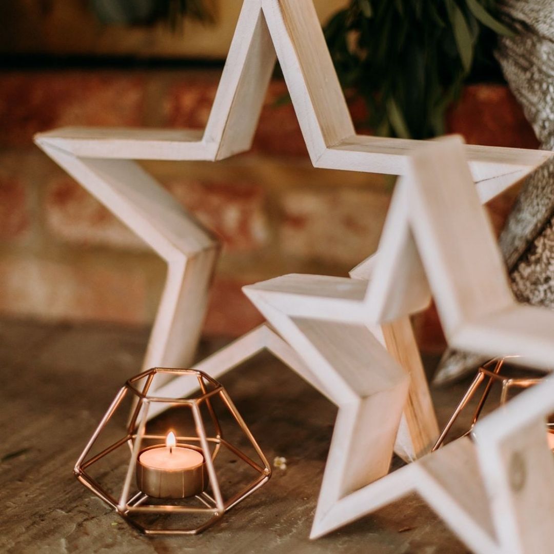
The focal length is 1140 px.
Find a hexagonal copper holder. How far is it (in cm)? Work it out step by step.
Pixel: (203, 441)
Endpoints: (77, 461), (260, 449)
Size in pixels = sqrt((260 - 77)**2 + (461 - 449)**2) = 183 px
Real size ~ 10.2 cm
Distance from the camera = focal length * real size / size in pixels = 1140 * 10.2 / 183 = 63.5 cm
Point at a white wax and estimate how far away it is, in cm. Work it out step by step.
Pixel: (171, 458)
Endpoints: (138, 458), (203, 458)
Size in pixels = 203 - 138 = 65 px
Real size ~ 3.7 cm
Distance from the camera = focal length * real size / size in pixels = 1140 * 3.7 / 65 = 64.9 cm
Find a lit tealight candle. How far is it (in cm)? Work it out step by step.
Pixel: (171, 470)
Endpoints: (136, 469), (205, 470)
Size in pixels = sqrt((205 - 136)**2 + (470 - 469)**2) = 69 px
Real size ~ 3.9 cm
Distance from the camera = focal length * real size / size in pixels = 1140 * 3.9 / 69 = 64.4 cm
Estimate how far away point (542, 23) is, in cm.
74.2
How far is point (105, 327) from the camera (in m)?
0.980
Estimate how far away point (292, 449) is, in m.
0.731
